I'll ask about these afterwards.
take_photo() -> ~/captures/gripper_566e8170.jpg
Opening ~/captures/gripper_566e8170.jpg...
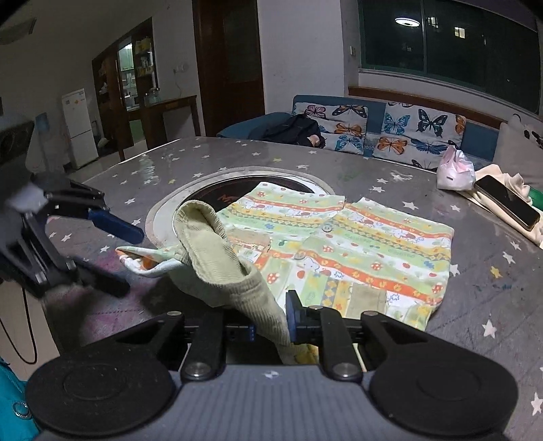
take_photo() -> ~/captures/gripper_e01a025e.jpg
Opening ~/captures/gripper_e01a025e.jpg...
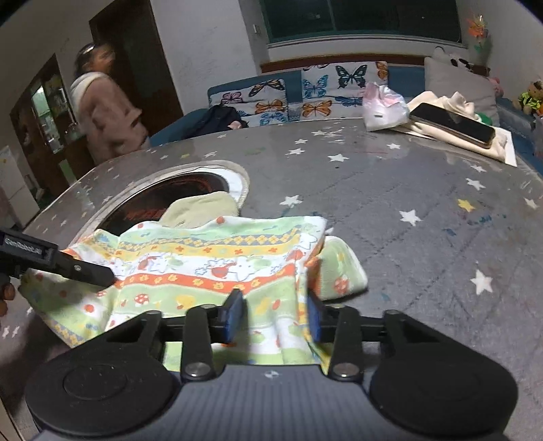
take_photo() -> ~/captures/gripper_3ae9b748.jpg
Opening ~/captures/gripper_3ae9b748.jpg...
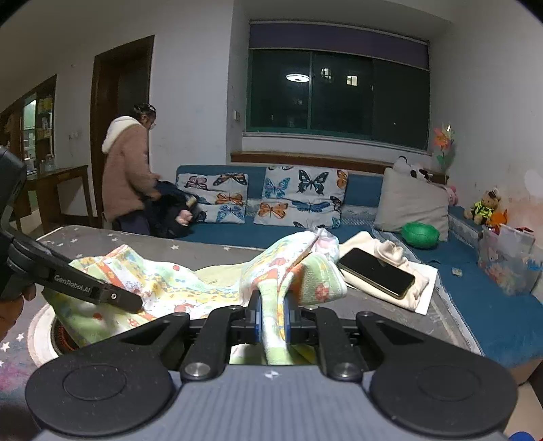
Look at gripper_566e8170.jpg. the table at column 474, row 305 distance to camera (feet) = 0.7
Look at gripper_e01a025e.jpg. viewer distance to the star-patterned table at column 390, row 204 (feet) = 0.8
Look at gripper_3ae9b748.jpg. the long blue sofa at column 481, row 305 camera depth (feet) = 2.7
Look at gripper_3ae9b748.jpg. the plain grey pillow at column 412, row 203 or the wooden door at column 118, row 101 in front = plain grey pillow
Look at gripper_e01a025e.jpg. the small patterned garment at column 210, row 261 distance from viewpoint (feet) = 0.7
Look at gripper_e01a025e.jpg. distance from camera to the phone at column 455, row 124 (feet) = 1.1
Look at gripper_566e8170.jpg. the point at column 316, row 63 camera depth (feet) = 5.7
